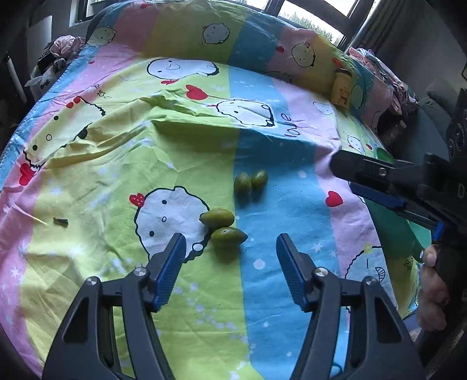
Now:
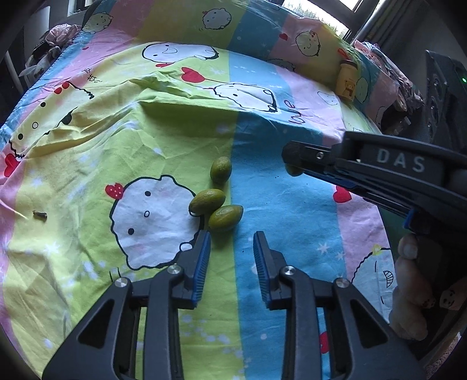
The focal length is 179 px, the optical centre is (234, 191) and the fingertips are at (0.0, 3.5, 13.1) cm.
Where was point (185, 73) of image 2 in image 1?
[190, 91]
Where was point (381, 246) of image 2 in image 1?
[372, 245]
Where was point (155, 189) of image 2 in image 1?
[170, 198]
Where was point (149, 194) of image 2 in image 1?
[166, 202]
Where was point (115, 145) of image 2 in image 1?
[134, 160]
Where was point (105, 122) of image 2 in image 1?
[121, 138]
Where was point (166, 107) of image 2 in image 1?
[176, 126]
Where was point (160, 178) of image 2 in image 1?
[174, 189]
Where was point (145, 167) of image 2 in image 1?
[161, 179]
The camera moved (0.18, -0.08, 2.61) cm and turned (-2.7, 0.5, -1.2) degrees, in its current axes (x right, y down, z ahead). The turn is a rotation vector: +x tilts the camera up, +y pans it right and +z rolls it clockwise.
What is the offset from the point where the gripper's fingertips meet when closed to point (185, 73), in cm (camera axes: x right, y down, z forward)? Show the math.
In image 1: (190, 91)
Lens distortion: too large to triangulate
Estimated depth ~ 21.9 cm
Right of the camera ~ -7.2 cm
Down from the camera ~ -17.5 cm
Offset = (right, down, depth) - fingertips = (-7.2, -17.5, 21.9) - (0.0, 3.5, 13.1) = (-7.2, -21.0, 8.8) cm
Between the fingers? no
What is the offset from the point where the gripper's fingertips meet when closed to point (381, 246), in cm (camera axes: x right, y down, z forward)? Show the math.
In image 1: (372, 245)
Lens distortion: too large to triangulate
Estimated depth ~ 15.0 cm
Right of the camera ~ 17.2 cm
Down from the camera ~ 6.5 cm
Offset = (right, down, depth) - fingertips = (17.2, 6.5, 15.0) - (0.0, 3.5, 13.1) = (17.2, 3.0, 1.9) cm
Between the fingers? no
